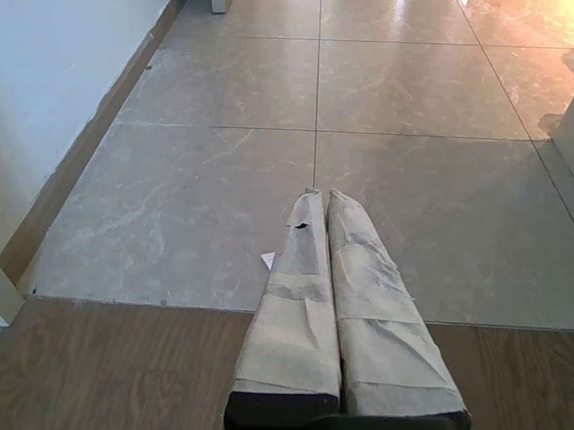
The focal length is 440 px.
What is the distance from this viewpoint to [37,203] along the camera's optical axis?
94.6 centimetres

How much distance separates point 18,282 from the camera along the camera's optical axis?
2.861ft

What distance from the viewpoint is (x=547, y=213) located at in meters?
1.046

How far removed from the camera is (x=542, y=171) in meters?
1.158

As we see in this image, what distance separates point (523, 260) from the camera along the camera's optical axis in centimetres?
94.3

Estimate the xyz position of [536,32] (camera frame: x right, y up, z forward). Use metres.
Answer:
(0.993, 0.727, 1.781)

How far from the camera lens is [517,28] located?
5.946 feet

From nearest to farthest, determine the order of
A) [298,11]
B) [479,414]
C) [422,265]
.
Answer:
1. [479,414]
2. [422,265]
3. [298,11]

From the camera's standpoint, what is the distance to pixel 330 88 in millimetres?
1456

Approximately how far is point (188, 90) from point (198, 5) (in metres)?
0.744

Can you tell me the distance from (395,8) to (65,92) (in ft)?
4.831

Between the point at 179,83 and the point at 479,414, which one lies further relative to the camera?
the point at 179,83

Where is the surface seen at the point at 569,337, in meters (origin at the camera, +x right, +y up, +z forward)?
(0.522, -0.227, 0.812)

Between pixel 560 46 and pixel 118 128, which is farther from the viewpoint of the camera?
pixel 560 46

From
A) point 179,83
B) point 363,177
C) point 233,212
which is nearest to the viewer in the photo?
point 233,212

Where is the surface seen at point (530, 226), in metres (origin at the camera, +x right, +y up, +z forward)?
(0.555, -0.028, 1.013)

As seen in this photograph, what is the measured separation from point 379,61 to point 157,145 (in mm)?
858

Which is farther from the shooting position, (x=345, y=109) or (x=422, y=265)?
(x=345, y=109)

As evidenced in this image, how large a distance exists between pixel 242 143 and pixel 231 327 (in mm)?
579

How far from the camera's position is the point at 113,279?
35.06 inches

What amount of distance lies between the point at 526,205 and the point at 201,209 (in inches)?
30.63

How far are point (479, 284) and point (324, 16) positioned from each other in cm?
140.9

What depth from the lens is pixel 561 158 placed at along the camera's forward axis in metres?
1.196
